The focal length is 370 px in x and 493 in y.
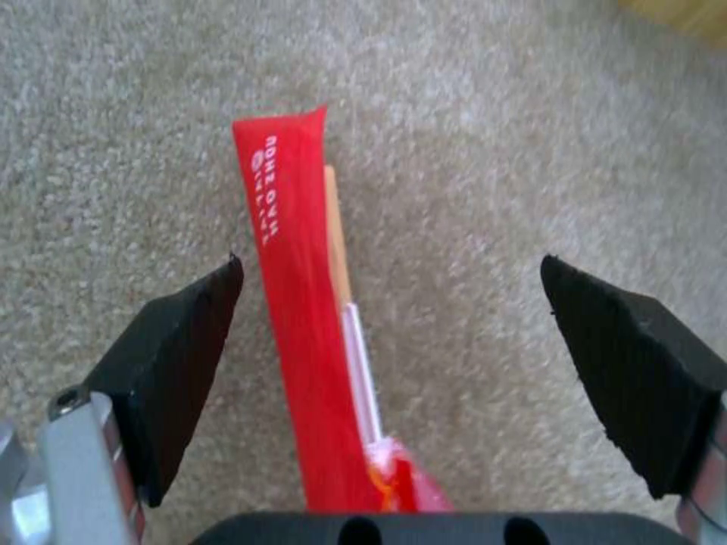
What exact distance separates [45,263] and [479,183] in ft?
0.685

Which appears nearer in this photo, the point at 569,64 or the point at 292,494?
the point at 292,494

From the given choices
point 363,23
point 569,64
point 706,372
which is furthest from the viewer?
point 569,64

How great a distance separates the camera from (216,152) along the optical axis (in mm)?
164

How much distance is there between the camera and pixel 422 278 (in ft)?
0.621

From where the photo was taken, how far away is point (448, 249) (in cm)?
20.0

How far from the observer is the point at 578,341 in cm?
10.6

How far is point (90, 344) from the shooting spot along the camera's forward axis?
0.429 ft

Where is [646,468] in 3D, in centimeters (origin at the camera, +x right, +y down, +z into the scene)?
(6.4, 3.3, 8.2)

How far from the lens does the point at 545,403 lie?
199 millimetres

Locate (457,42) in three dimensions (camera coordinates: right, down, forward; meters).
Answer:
(0.062, -0.116, 0.245)

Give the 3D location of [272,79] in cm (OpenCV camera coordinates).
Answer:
(-4.7, -7.3, 18.4)

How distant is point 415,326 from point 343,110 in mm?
93

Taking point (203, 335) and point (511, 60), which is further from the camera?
point (511, 60)

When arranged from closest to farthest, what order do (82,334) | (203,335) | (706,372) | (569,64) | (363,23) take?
(706,372) < (203,335) < (82,334) < (363,23) < (569,64)

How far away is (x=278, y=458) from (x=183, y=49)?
14.6 cm

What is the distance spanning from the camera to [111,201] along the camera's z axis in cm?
14.4

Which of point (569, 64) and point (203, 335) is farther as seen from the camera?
point (569, 64)

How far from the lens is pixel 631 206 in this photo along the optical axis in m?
0.274

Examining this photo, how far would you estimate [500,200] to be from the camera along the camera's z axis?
0.225 metres

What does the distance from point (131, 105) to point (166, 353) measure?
4.63 inches

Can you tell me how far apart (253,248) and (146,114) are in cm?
6.4

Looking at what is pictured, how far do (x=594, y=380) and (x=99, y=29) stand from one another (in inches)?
8.53
